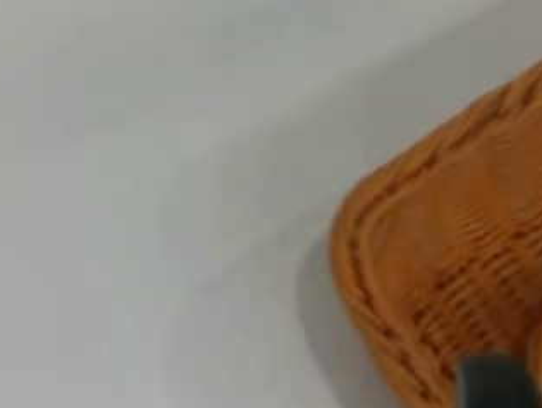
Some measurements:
The 3D distance between pixel (x=369, y=324) and pixel (x=284, y=59) comes to 177 millimeters.
Looking through the camera, pixel (x=487, y=233) is about 460 millimeters away.
In this image, pixel (x=159, y=216) is behind pixel (x=346, y=238) by roughly 96 millimeters.
Seen from the camera, of pixel (x=369, y=324) and pixel (x=284, y=59) the further one is pixel (x=284, y=59).
Pixel (x=346, y=238) and pixel (x=231, y=333) are 103 millimeters apart.
Pixel (x=0, y=143) has a depth from the camera of 486 millimeters.
The distance between the lens and pixel (x=231, y=333) is 462 millimeters.
